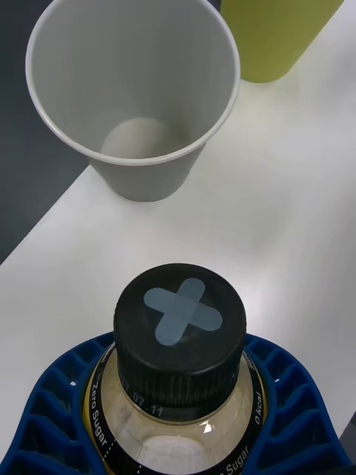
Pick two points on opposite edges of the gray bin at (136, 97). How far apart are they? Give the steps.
Physical span ≈ 18.8 cm
Opposite edges: (33, 100), (234, 100)
Span in the image = 234 − 33 = 201 px
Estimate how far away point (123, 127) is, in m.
0.503
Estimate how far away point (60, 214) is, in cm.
47.7
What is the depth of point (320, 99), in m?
0.548
